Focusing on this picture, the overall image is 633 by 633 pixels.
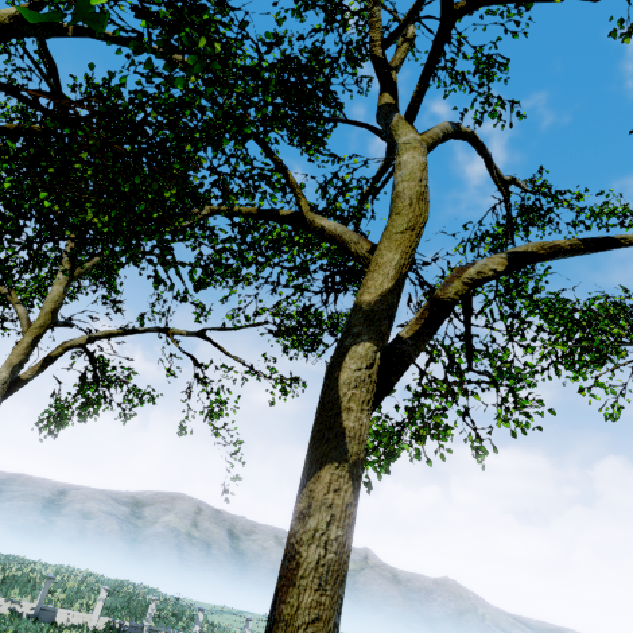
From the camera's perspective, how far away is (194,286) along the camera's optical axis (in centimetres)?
984

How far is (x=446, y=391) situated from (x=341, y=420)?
6.82m

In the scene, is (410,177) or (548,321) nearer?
(410,177)

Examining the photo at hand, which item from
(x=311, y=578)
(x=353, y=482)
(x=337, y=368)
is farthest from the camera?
(x=337, y=368)

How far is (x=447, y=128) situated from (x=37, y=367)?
67.7 feet

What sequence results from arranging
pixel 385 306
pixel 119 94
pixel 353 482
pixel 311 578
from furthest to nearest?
1. pixel 119 94
2. pixel 385 306
3. pixel 353 482
4. pixel 311 578

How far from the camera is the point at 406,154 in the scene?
810 centimetres

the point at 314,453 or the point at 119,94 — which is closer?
the point at 314,453

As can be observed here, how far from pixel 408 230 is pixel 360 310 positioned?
1700mm

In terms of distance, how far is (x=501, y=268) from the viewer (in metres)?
7.26

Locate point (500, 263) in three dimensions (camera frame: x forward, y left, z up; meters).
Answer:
(7.26, -3.08, 0.92)

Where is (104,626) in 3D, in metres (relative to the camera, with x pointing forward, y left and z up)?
(25.28, 11.89, -17.23)

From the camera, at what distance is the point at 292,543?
5099mm

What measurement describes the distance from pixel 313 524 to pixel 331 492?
396 millimetres

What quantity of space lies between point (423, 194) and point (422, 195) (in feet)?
0.27

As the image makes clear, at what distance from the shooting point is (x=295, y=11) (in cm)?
1422

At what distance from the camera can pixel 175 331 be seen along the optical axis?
24.0 meters

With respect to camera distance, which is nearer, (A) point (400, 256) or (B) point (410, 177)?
(A) point (400, 256)

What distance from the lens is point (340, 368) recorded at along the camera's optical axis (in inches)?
231

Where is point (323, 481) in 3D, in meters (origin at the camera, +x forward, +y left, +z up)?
(5.23, -0.08, -1.91)

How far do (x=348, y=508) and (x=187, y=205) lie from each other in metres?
6.92

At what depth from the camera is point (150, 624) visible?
86.1 feet

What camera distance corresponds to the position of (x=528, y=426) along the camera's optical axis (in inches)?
519
